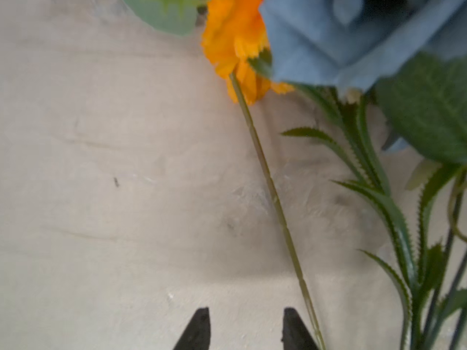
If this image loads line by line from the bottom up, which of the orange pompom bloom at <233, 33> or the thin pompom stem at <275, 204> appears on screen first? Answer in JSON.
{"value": "the thin pompom stem"}
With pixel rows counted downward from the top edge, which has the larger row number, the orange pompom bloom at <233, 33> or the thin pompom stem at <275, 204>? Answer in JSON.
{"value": "the thin pompom stem"}
